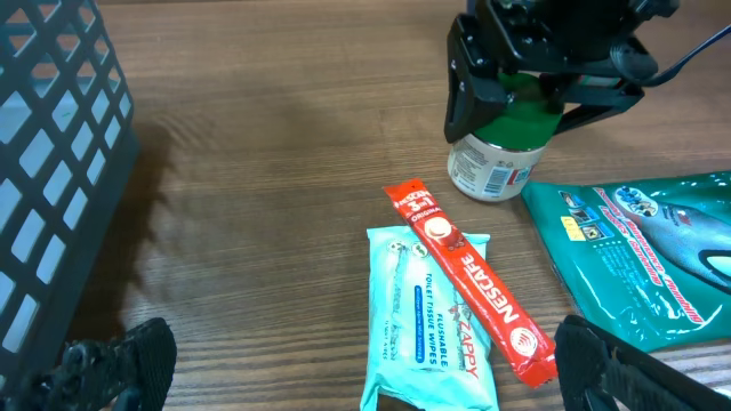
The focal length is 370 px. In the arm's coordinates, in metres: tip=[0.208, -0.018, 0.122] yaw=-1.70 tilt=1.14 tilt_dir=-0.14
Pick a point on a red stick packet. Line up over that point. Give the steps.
Red stick packet: pixel (523, 343)
Spot straight below the gripper: below the image
Gap right in the image ≈ 0.088 m
Gap up in the image ≈ 0.036 m
Image right, in the arm's axes = (cos(yaw), sin(yaw)) = (cos(-1.70), sin(-1.70)) = (-0.129, -0.992)
Image up, in the arm's axes = (-sin(yaw), cos(yaw)) = (0.992, -0.129)
Move = gap right * image right + gap up * image up = 0.088 * (-0.129, -0.992) + 0.036 * (0.992, -0.129) = (0.024, -0.092) m
Target = tip + move = (0.208, -0.018) + (0.024, -0.092) = (0.232, -0.110) m
Distance to move = sqrt(0.024^2 + (-0.092)^2) = 0.095 m
Lined up before moving (within 0.02 m)? 0.095 >= 0.02, so no
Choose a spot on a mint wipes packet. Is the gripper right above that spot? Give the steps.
Mint wipes packet: pixel (430, 370)
Spot straight below the gripper: below the image
Gap right in the image ≈ 0.037 m
Gap up in the image ≈ 0.021 m
Image right, in the arm's axes = (cos(yaw), sin(yaw)) = (cos(-1.70), sin(-1.70)) = (-0.129, -0.992)
Image up, in the arm's axes = (-sin(yaw), cos(yaw)) = (0.992, -0.129)
Move = gap right * image right + gap up * image up = 0.037 * (-0.129, -0.992) + 0.021 * (0.992, -0.129) = (0.016, -0.039) m
Target = tip + move = (0.208, -0.018) + (0.016, -0.039) = (0.224, -0.057) m
Distance to move = sqrt(0.016^2 + (-0.039)^2) = 0.042 m
Lined up (within 0.02 m)? 0.042 >= 0.02, so no
